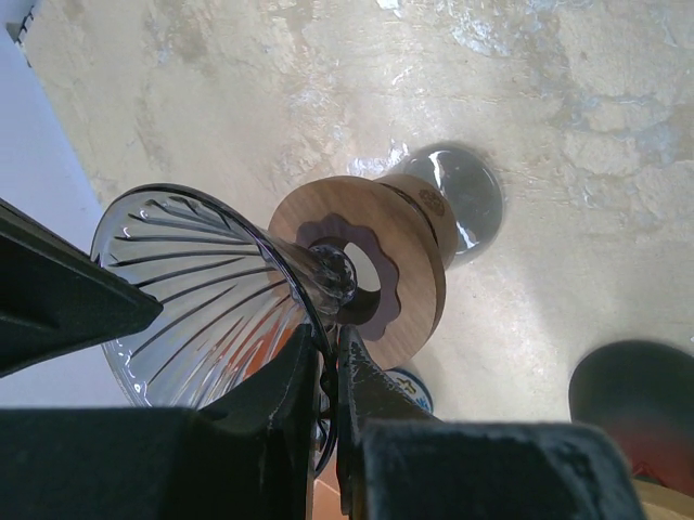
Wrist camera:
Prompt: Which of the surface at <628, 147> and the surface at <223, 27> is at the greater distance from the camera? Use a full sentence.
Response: Ranking the surface at <628, 147> and the surface at <223, 27> by depth, the farther comes out as the surface at <223, 27>.

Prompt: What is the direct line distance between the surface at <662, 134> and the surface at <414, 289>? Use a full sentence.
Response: The 3D distance between the surface at <662, 134> and the surface at <414, 289> comes to 17.7 cm.

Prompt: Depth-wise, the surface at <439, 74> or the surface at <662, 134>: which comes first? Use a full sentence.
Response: Of the surface at <439, 74> and the surface at <662, 134>, the lower depth value goes to the surface at <662, 134>.

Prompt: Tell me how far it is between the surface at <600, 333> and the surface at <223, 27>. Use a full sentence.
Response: The estimated distance from the surface at <223, 27> to the surface at <600, 333> is 39.4 cm.

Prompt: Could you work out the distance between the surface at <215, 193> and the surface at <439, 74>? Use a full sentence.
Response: The distance from the surface at <215, 193> to the surface at <439, 74> is 26.9 cm.

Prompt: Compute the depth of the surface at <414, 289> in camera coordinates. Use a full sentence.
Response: Relative to the camera, the surface at <414, 289> sits at a depth of 18.5 cm.

